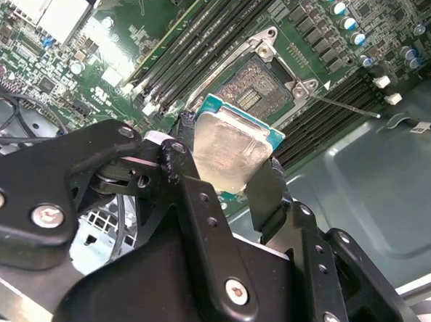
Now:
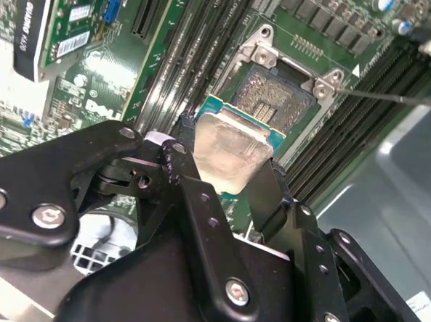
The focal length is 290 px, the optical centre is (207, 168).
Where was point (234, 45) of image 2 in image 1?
[244, 35]
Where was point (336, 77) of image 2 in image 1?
[312, 85]
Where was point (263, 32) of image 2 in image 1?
[269, 32]
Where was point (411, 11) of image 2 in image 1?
[374, 52]
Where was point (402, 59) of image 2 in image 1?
[360, 85]
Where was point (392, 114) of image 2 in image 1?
[343, 126]
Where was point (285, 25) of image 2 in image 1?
[287, 32]
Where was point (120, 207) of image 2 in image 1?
hidden
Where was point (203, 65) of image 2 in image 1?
[215, 43]
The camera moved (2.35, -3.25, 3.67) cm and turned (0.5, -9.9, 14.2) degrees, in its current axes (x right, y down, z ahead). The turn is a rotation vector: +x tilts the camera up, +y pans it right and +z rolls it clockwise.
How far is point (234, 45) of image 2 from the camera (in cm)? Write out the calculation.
Same point in image 1: (244, 35)
Lens distortion: small
With the camera's turn undone = (244, 35) rotated by (-0.5, 9.9, -14.2) degrees = (261, 23)
Disparity in x = 261 - 234 = 27 px
Pixels from centre = 261 - 207 = 54 px
Depth = (focal length × move right - pixels from centre × move ahead) / disparity = (290 × 2.35 - 54 × 3.67) / 27 = (681.5 - 198.18) / 27 = 483.32 / 27 = 17.9 cm
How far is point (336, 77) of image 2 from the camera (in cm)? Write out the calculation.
Same point in image 1: (312, 85)
Lens distortion: small
With the camera's turn undone = (312, 85) rotated by (-0.5, 9.9, -14.2) degrees = (346, 50)
Disparity in y = 50 - 77 = -27 px
Pixels from centre = 50 - 168 = -118 px
Depth = (focal length × move down - pixels from centre × move ahead) / disparity = (290 × (-3.25) - (-118) × 3.67) / (-27) = (-942.5 - (-433.06)) / (-27) = -509.44 / (-27) = 18.9 cm
